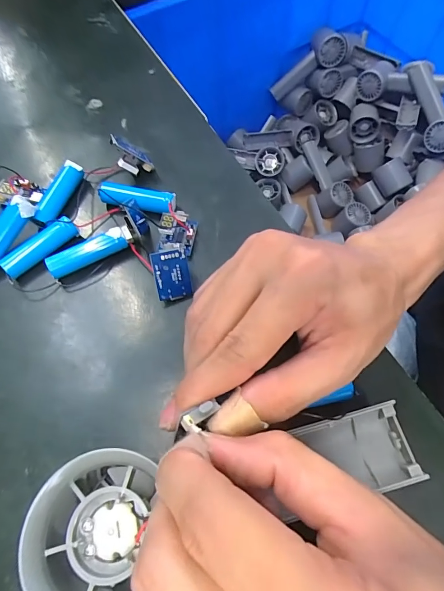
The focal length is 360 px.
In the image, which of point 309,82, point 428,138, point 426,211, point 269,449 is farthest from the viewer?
point 309,82

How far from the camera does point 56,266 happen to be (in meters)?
0.223

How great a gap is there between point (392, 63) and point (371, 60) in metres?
0.041

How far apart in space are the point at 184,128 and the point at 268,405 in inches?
9.04

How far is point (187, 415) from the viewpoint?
138 millimetres

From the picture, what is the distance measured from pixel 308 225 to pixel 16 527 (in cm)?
69.0

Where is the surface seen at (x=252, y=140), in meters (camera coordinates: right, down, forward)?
(0.060, -0.309, 0.722)

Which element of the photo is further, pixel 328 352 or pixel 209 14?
pixel 209 14

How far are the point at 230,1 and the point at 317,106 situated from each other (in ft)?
0.863

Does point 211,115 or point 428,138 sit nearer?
point 428,138

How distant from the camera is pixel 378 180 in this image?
27.11 inches

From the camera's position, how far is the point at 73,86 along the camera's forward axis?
30.6 cm

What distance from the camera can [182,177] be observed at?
26.6 cm

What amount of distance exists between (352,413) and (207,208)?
0.522 feet

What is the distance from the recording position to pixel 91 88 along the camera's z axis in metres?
0.302

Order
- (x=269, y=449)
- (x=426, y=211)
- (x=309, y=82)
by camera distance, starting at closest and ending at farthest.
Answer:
(x=269, y=449)
(x=426, y=211)
(x=309, y=82)

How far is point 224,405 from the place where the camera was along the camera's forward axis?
14.1 cm

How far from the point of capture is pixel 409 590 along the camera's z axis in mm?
80

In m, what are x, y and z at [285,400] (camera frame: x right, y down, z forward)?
(0.025, 0.041, 0.140)

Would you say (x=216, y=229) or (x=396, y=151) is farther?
(x=396, y=151)

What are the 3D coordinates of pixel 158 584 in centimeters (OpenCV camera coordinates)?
(-1.6, 7.1, 8.9)

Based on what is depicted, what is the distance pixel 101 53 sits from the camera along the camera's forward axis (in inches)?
12.41

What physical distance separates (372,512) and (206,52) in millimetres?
733
